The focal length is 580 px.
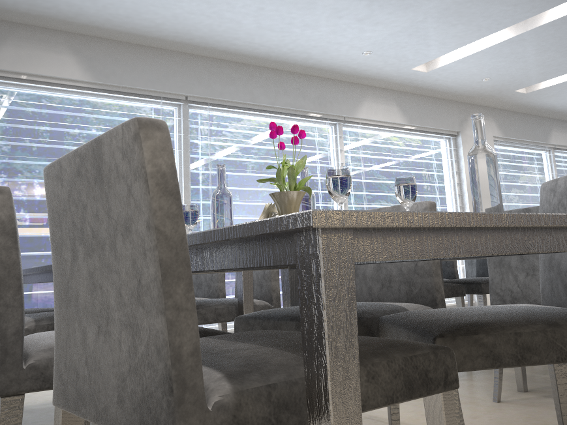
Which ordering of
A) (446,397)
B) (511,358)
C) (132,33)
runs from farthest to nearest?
(132,33)
(511,358)
(446,397)

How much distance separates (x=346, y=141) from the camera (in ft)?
20.0

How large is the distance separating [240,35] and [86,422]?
3.70 metres

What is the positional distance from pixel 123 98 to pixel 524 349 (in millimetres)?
4296

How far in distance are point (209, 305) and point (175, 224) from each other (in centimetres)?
172

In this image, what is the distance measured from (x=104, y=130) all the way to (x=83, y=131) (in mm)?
161

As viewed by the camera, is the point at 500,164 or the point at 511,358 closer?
the point at 511,358

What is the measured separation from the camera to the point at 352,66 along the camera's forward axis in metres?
5.52

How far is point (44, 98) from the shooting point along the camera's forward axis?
14.6ft

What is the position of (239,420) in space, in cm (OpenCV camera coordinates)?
(-5, 23, 68)

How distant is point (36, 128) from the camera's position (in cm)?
441

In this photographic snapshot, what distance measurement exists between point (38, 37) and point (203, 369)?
14.0ft

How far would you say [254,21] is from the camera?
4.40 metres

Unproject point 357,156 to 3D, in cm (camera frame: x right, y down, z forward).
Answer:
(79, -60, 616)

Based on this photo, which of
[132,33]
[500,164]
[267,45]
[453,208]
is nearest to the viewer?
[132,33]

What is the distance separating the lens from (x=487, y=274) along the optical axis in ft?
12.2

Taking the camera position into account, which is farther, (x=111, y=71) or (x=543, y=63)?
(x=543, y=63)

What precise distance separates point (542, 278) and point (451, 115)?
5.72 m

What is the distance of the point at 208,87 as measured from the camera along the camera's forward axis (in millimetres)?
5071

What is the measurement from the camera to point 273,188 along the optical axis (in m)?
5.53

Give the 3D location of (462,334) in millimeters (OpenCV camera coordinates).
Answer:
(317, 214, 1036)

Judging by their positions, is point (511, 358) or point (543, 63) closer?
point (511, 358)

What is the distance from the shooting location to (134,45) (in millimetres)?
4728
